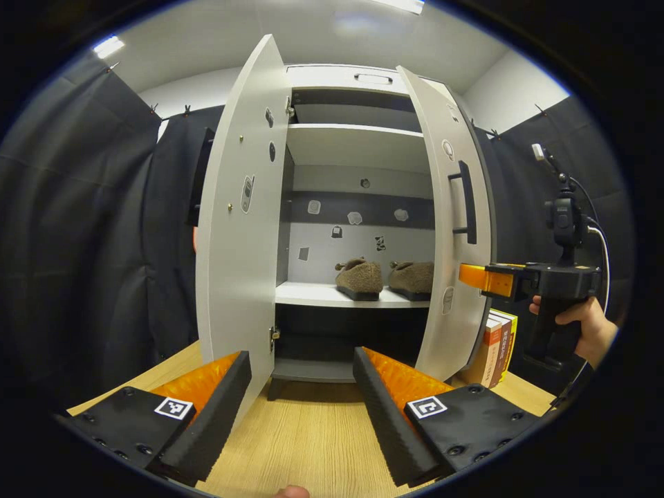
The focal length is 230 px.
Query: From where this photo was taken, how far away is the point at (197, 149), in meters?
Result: About 0.90 m.
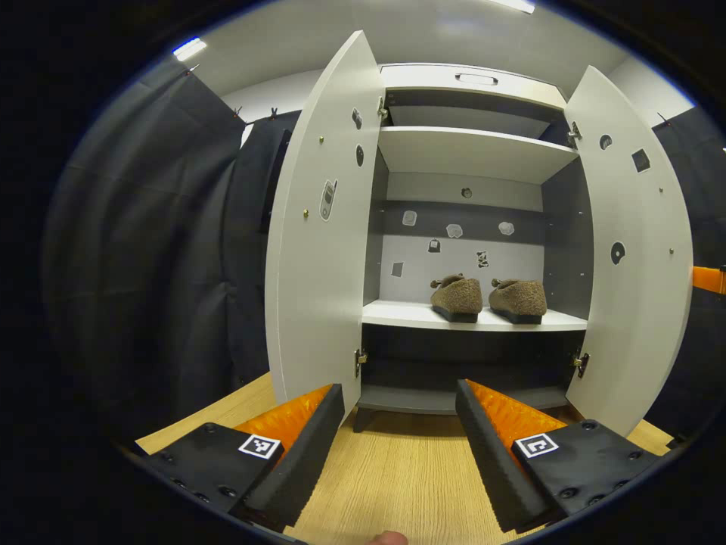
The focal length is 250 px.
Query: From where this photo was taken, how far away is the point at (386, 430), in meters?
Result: About 0.48 m.
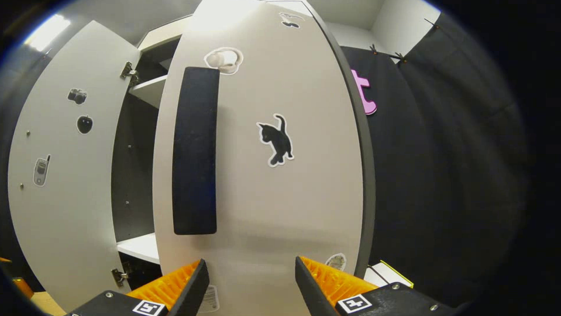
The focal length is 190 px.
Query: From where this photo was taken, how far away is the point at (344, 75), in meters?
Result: About 0.26 m.
